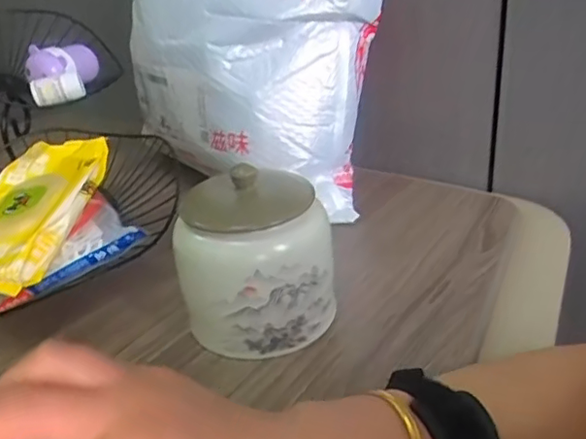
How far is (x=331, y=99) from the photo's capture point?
59.3 cm

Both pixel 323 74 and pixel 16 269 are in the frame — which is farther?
pixel 323 74

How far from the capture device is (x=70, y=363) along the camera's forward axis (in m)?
0.242

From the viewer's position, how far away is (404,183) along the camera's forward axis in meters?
0.703

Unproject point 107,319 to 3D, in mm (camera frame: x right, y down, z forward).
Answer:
(-158, 84, 497)

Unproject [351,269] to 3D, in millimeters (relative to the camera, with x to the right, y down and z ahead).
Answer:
(53, 45, 530)

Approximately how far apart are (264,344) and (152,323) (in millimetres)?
108

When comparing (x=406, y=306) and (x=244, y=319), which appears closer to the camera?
(x=244, y=319)

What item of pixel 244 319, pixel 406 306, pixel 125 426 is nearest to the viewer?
pixel 125 426

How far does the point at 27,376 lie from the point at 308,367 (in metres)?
0.219

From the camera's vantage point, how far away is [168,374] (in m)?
0.270

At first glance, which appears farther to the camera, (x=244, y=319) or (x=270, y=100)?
(x=270, y=100)

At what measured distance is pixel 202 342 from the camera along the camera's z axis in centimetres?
44.6

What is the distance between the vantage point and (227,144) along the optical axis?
59.5cm

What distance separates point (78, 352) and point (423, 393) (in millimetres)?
174

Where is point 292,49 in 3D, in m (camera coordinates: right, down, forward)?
(0.000, -0.164, 0.565)

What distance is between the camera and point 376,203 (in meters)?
0.658

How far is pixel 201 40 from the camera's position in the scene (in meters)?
0.565

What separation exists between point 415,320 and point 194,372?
17.5 cm

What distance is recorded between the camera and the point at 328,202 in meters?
0.615

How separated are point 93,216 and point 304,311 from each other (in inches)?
10.11

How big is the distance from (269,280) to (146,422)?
174 mm

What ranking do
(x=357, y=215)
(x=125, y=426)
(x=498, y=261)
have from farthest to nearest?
(x=357, y=215) > (x=498, y=261) > (x=125, y=426)
